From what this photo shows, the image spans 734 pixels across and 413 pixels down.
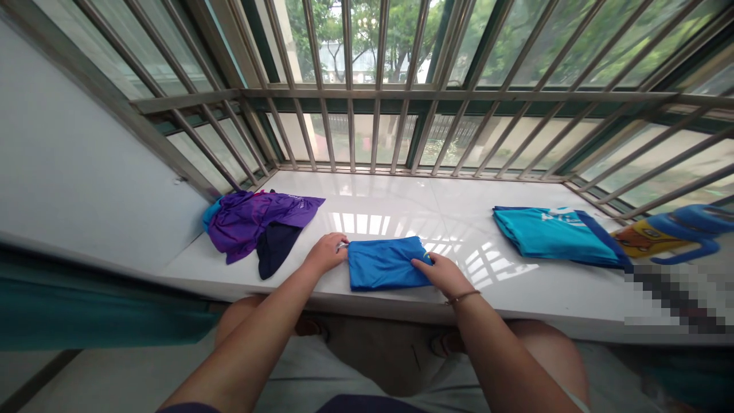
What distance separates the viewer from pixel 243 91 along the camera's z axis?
618 mm

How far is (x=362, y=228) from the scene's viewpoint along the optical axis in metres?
1.498

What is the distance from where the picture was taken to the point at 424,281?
43.1 cm

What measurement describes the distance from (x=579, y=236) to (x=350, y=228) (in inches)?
48.88

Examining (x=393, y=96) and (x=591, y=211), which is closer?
(x=393, y=96)

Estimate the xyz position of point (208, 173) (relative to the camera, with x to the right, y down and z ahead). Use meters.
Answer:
(-0.999, -0.238, 1.158)

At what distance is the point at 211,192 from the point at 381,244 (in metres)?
0.596

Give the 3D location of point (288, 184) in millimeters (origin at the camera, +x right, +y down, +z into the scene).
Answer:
(-432, -130, 1044)

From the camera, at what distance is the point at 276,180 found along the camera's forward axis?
1035mm

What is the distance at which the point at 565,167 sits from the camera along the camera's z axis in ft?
2.688

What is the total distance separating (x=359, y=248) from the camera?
527mm

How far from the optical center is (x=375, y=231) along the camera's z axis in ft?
4.802

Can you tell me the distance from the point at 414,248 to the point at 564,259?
0.456m

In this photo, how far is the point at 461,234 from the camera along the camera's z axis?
1.150 meters

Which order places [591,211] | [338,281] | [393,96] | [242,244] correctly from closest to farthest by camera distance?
1. [338,281]
2. [242,244]
3. [393,96]
4. [591,211]

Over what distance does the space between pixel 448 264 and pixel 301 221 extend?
467 mm

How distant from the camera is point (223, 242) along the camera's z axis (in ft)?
1.657

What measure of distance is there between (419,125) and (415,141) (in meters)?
0.079

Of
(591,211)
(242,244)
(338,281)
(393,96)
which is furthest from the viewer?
(591,211)

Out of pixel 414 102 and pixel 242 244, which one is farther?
pixel 414 102

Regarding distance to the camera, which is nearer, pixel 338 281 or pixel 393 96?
pixel 338 281

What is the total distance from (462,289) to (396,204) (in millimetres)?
831

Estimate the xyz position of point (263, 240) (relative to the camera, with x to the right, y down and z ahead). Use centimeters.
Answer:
(-30.0, 16.2, 54.5)
